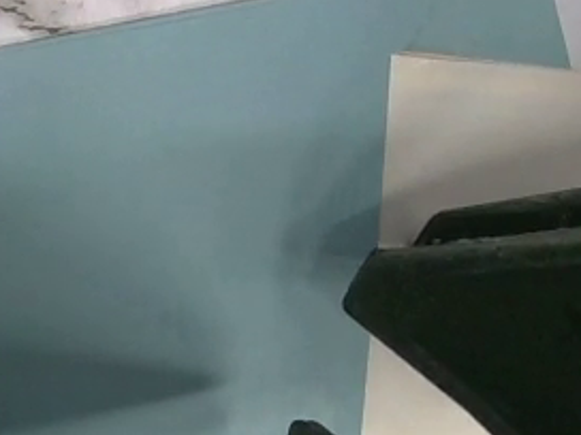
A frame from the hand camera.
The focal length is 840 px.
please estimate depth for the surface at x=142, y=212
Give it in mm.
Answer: 149
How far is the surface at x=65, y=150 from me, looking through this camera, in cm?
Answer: 13.9
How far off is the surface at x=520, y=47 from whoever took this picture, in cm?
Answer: 18.0
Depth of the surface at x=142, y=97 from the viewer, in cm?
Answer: 14.3
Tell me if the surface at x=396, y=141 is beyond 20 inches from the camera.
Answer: No.
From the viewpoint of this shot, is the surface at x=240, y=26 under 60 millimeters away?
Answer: No.
